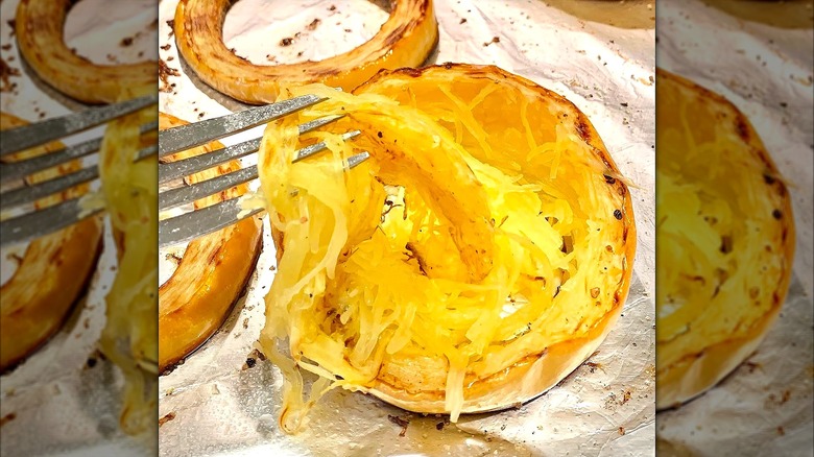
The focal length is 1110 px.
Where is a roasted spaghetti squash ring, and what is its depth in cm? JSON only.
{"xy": [416, 242], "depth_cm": 32.4}
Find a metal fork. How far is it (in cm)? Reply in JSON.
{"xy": [221, 155], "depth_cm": 27.8}
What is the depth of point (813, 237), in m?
0.198
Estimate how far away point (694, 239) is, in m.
0.206
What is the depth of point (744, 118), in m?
0.202
